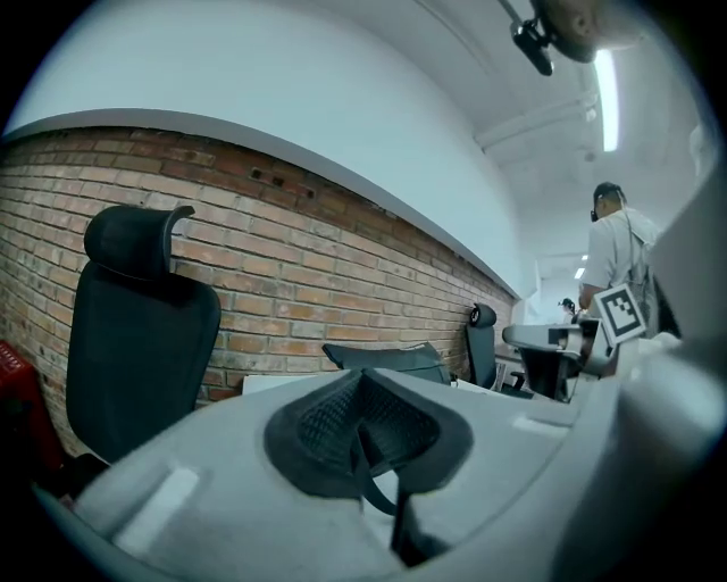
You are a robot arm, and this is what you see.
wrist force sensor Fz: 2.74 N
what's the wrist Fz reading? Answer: The wrist Fz reading is 2.74 N.
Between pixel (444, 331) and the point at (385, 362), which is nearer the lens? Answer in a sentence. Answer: Depth-wise, of the point at (385, 362) and pixel (444, 331), the nearer is the point at (385, 362).
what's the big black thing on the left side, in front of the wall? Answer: an office chair with a headrest
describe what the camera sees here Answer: A fisheye view of an indoor workspace with a brick and white wall, black office chairs, a person in a light shirt standing with their back turned on the right, and a pale gripper with dark textured pads in the foreground.
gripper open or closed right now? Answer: looks closed, or nearly so
